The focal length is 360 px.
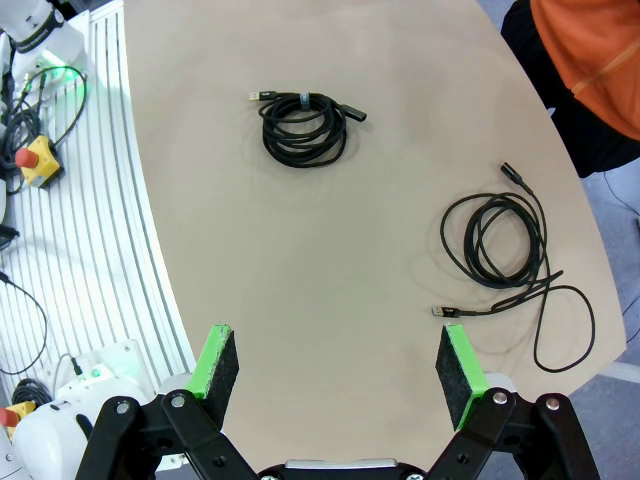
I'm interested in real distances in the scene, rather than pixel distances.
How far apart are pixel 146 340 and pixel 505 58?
75.3 cm

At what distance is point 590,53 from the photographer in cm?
37.7

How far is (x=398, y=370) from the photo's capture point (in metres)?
0.415

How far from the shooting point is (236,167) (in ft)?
1.476

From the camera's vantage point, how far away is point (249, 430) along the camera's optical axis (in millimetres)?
403

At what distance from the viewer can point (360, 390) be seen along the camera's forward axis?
1.349 ft

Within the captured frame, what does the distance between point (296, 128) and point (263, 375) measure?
0.311 meters

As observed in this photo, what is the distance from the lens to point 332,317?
0.423 meters

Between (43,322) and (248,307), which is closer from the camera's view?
(248,307)

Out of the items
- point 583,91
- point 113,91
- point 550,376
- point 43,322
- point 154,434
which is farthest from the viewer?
point 113,91

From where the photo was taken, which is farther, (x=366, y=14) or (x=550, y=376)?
(x=366, y=14)

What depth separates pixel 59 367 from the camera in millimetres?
544

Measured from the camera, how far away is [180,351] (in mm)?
559

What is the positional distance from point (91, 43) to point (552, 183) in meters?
0.990

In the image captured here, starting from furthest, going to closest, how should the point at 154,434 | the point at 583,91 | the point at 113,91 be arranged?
the point at 113,91 > the point at 583,91 > the point at 154,434

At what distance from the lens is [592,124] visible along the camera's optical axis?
1.638 ft

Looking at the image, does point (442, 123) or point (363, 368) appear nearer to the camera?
point (363, 368)

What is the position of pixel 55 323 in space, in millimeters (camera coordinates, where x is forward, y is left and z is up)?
(565, 510, -146)

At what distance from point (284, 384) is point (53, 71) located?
2.707 ft

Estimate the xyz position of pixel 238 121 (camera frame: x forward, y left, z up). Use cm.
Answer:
(45.9, 10.8, 16.8)

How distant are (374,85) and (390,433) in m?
0.455

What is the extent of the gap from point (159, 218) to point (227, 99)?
18.6cm

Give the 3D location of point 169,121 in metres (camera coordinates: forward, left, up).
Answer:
(0.461, 0.210, 0.176)
